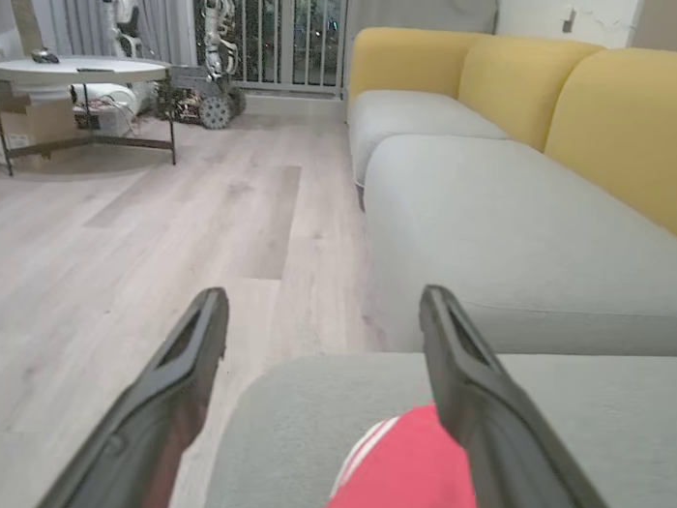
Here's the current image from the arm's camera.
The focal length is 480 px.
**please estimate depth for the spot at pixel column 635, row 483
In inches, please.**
Estimated at 16.1 in.

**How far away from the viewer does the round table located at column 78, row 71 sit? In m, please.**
Somewhere near 2.022 m.

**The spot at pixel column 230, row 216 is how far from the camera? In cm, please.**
I'd estimate 184.2 cm.

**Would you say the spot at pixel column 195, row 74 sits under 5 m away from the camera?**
Yes

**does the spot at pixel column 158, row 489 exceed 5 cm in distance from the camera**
Yes

